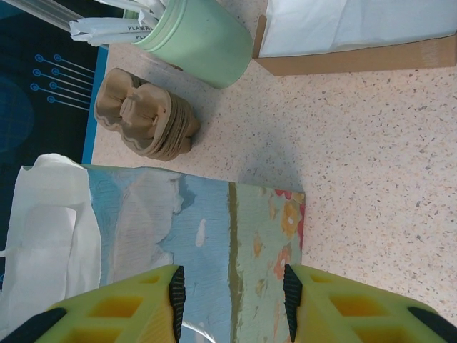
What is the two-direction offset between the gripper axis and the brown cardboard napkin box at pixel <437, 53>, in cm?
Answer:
right 18.6 / up 6.0
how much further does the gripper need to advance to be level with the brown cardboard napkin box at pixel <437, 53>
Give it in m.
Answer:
0.207
